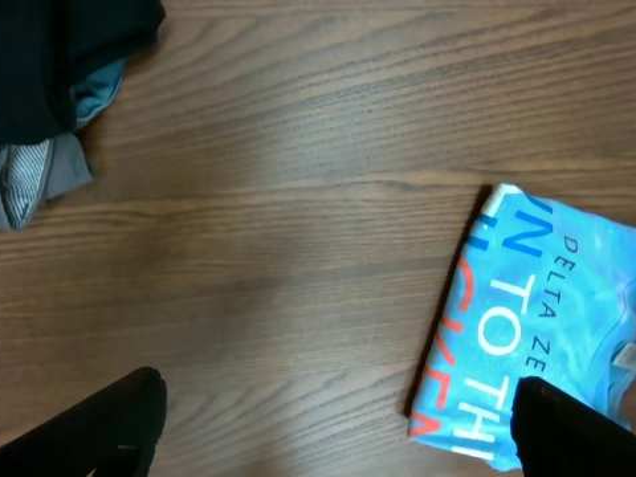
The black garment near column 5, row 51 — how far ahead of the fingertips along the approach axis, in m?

Roughly 0.125 m.

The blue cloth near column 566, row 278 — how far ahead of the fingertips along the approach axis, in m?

Roughly 0.230 m.

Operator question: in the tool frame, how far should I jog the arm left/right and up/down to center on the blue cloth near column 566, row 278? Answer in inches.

Right by 7.2 in / down by 4.3 in.

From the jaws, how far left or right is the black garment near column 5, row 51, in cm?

Left by 14.1 cm.

